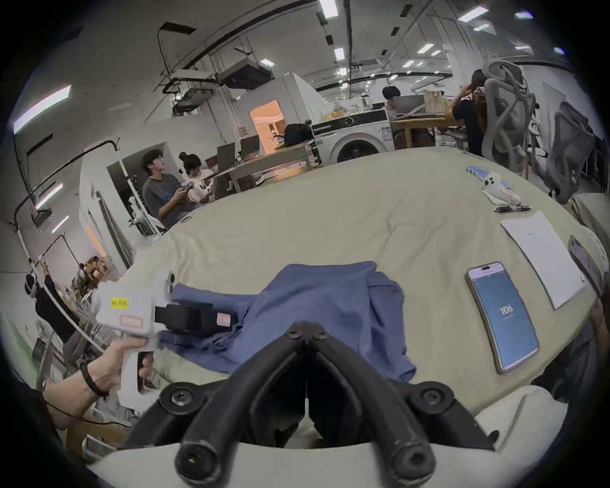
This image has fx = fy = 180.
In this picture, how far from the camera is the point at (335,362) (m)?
0.064 metres
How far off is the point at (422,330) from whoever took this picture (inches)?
6.3 inches
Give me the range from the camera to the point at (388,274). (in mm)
240 millimetres
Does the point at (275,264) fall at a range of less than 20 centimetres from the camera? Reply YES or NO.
NO
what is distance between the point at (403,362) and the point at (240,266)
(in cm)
34.9 centimetres
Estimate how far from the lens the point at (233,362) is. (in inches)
7.5 inches
